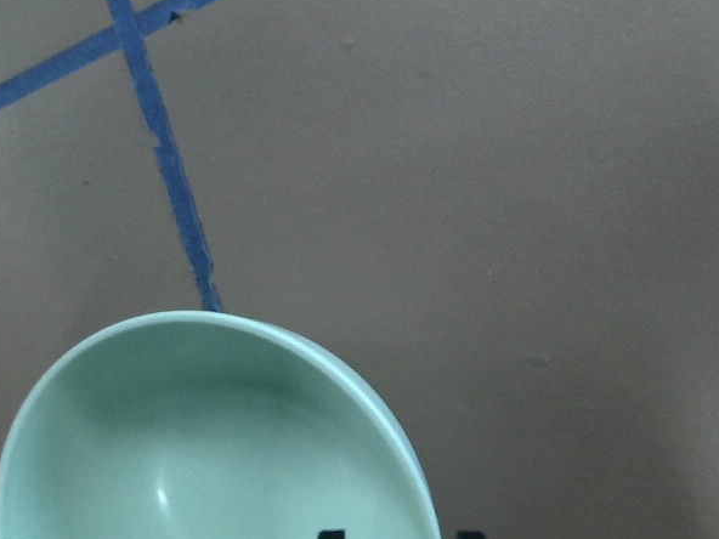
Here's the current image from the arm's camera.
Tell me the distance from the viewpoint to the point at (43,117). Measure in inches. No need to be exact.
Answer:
That's 9 in.
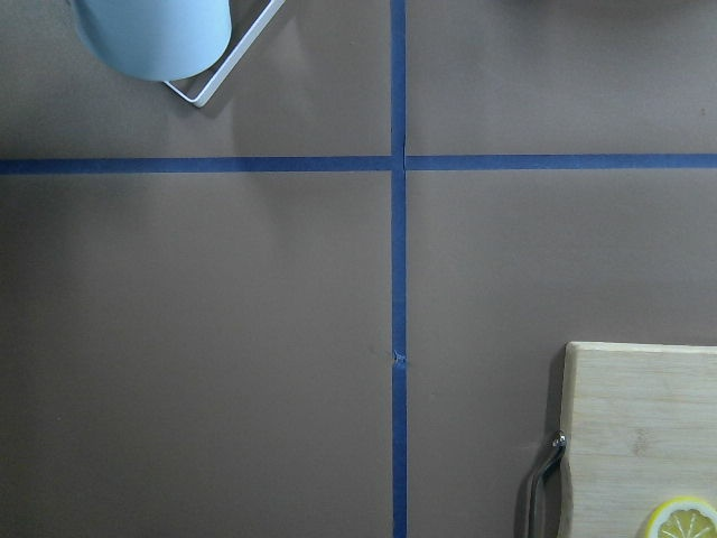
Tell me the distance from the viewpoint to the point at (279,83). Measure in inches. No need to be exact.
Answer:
That's 14 in.
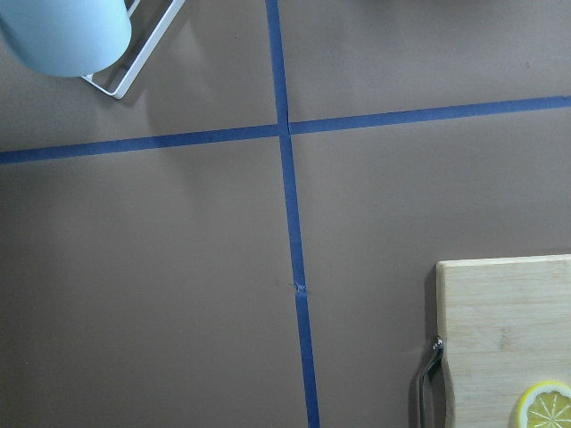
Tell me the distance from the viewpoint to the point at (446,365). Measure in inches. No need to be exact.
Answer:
That's 13 in.
